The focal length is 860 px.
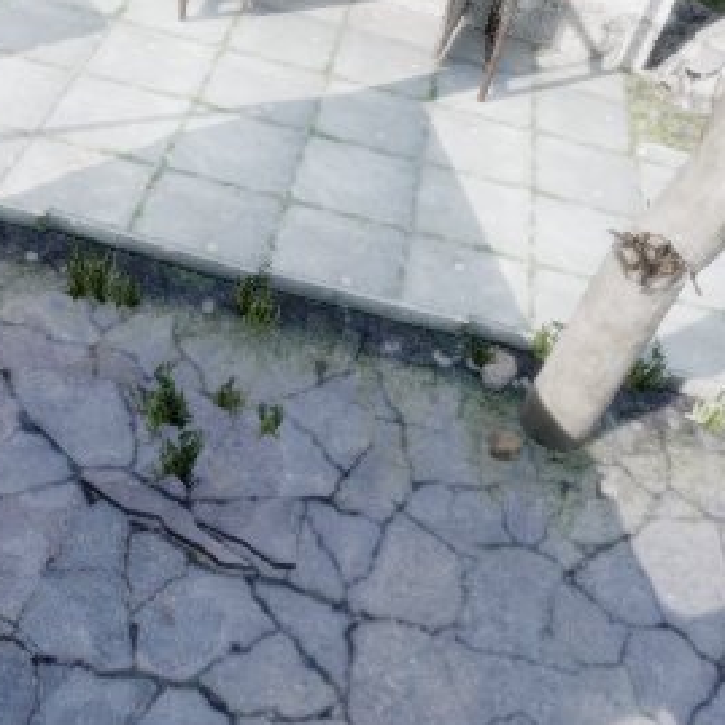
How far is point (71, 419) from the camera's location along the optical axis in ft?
16.3

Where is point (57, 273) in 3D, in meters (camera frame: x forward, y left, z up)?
(5.84, 2.05, 0.57)

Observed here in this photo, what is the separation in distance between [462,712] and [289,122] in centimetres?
525

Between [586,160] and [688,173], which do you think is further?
[586,160]

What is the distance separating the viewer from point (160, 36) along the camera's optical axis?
26.9ft

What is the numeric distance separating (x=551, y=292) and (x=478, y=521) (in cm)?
236

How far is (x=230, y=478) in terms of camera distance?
4973 mm

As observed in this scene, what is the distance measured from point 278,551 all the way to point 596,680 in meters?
1.87

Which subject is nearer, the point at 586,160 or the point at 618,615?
the point at 618,615

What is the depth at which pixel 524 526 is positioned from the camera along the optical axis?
5.18 metres

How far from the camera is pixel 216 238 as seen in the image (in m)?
6.42

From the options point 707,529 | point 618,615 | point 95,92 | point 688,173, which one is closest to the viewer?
point 688,173

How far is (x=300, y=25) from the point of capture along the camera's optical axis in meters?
8.89

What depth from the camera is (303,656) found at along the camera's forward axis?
430 cm

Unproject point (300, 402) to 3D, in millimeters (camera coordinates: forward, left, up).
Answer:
(5392, 392, -279)

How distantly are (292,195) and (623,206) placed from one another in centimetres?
301

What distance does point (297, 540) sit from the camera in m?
4.78

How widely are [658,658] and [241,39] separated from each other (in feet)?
21.7

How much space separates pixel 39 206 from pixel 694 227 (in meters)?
4.39

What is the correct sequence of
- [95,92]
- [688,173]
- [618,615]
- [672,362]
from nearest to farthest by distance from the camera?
[688,173] < [618,615] < [672,362] < [95,92]

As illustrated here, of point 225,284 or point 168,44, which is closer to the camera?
point 225,284

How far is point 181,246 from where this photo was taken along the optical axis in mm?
6059

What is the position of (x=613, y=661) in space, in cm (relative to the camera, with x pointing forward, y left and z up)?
(466, -139, -167)
